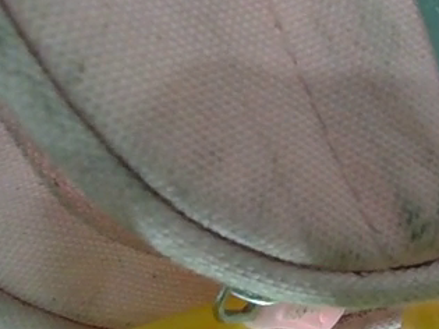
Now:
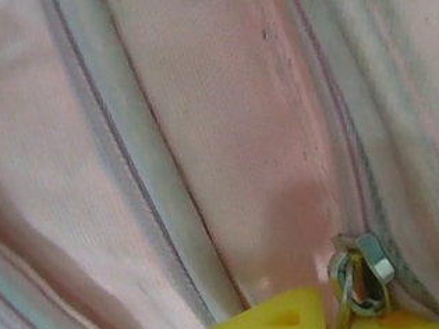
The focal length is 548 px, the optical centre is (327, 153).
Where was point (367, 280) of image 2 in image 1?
moved
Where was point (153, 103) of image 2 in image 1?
out of view
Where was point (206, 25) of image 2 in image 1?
out of view
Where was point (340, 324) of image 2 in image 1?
on the gripper
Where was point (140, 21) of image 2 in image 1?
out of view
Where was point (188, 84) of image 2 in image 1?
out of view
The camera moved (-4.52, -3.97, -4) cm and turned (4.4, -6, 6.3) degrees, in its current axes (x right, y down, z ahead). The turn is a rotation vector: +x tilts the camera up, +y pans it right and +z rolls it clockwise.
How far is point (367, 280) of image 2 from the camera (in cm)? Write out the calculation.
Match in image 1: it moved, so can't triangulate
Depth ≈ 8.3 cm
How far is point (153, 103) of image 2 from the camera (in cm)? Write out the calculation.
Match in image 1: out of view, so can't triangulate
Depth ≈ 9.2 cm
